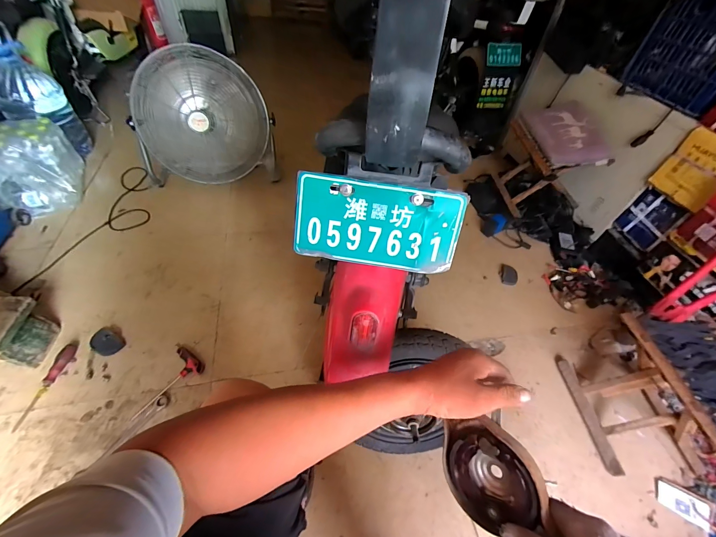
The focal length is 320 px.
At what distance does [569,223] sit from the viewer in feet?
4.44

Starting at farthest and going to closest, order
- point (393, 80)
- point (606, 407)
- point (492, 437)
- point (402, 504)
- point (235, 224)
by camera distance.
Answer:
point (235, 224) → point (606, 407) → point (402, 504) → point (492, 437) → point (393, 80)

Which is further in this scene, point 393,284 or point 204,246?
point 204,246

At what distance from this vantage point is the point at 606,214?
126.4cm

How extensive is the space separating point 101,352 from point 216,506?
858 mm

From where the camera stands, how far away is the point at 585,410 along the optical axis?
89.4 centimetres

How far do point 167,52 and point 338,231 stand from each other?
1359mm

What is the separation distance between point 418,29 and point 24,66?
7.882 feet

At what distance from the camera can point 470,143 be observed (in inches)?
76.75

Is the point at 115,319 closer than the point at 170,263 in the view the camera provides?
Yes

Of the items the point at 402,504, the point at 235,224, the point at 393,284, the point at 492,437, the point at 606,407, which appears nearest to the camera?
the point at 492,437

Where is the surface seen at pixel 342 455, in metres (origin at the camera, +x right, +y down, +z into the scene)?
(-0.038, 0.463, 0.779)

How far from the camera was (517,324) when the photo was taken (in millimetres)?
1081

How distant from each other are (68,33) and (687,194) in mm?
3156

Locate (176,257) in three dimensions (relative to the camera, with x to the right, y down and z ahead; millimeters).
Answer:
(-670, -41, 1163)

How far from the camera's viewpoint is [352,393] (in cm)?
32.8

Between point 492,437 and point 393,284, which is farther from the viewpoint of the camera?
point 393,284

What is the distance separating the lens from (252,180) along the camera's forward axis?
1482mm

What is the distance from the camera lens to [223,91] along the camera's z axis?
4.319 ft

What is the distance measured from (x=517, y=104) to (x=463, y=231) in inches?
35.24

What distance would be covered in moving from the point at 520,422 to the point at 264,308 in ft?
2.68

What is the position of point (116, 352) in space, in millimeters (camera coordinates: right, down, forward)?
(-690, 240, 902)

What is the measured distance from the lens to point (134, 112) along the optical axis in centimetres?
131.3
